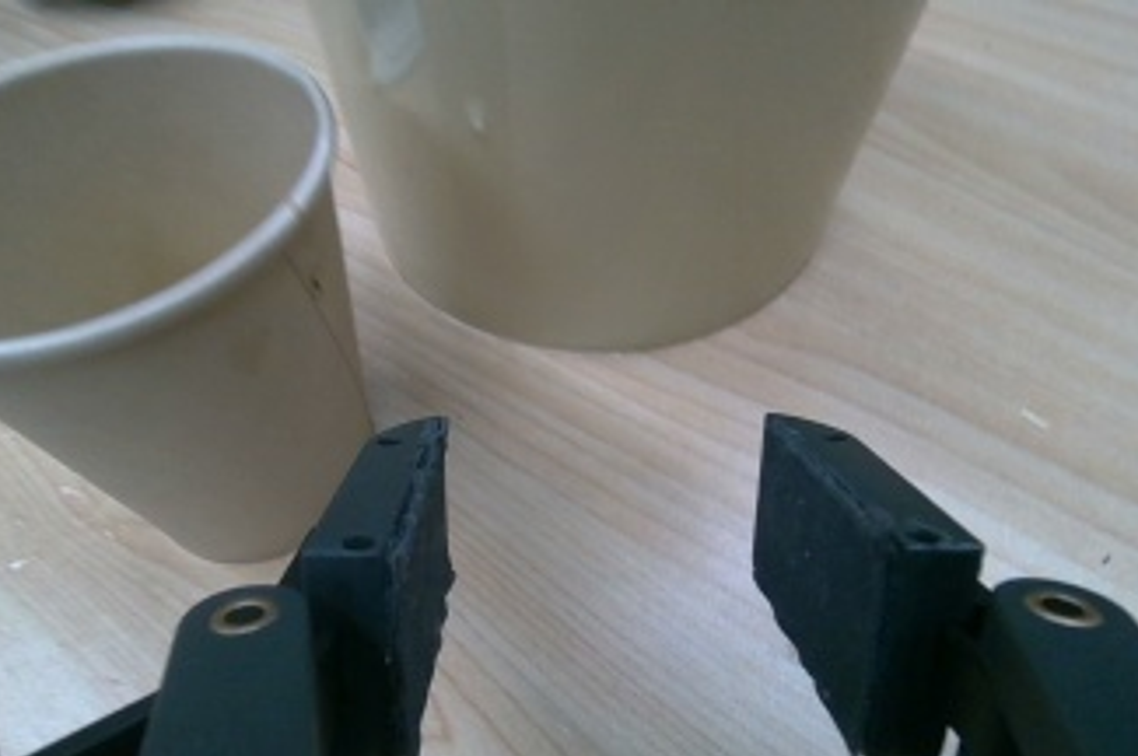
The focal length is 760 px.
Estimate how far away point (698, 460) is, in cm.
17.6
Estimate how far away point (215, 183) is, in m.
0.15
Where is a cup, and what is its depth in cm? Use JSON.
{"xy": [92, 278], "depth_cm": 15.3}
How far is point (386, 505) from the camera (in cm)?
7.8
